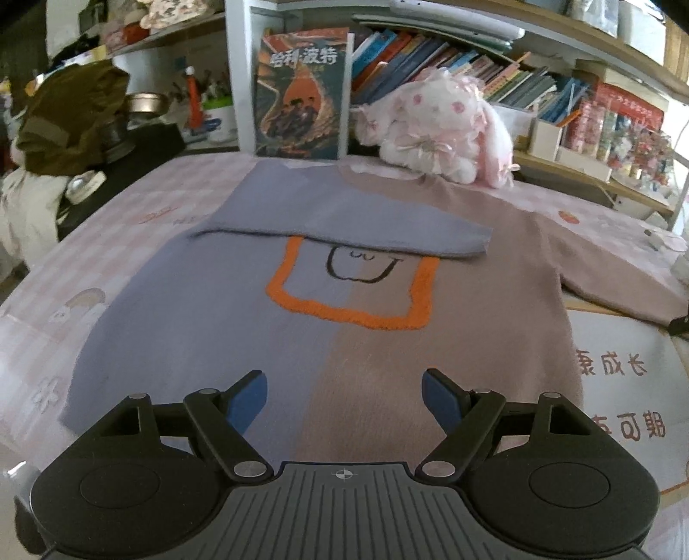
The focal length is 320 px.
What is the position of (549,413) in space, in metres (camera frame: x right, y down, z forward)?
(0.058, 0.033, 0.074)

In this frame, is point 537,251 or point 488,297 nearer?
point 488,297

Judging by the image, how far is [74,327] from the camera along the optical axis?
0.232m

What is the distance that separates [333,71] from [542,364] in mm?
487

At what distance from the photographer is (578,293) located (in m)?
0.265

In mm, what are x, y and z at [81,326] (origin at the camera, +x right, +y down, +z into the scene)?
(-256, 28, 234)

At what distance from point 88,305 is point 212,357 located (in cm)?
18.2

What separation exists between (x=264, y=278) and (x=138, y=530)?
0.246 meters

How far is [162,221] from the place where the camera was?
37.2 centimetres

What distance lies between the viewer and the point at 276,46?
420 millimetres

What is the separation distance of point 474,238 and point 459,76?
27.3 centimetres

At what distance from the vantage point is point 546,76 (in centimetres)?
41.5

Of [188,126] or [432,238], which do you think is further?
[188,126]

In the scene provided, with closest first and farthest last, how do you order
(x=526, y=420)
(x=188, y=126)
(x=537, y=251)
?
(x=526, y=420)
(x=537, y=251)
(x=188, y=126)

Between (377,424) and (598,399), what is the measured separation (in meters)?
0.177

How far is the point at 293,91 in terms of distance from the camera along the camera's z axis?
0.455 metres

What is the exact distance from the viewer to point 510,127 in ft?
1.588

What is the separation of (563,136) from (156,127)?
2.807 feet

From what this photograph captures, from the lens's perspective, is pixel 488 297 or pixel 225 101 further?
pixel 225 101

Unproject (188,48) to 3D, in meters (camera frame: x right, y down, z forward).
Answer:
(-0.461, -0.733, 0.649)

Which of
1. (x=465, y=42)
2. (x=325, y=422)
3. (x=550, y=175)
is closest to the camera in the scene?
(x=325, y=422)

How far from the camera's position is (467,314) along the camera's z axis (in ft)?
0.793

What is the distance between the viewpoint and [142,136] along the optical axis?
1.727 ft
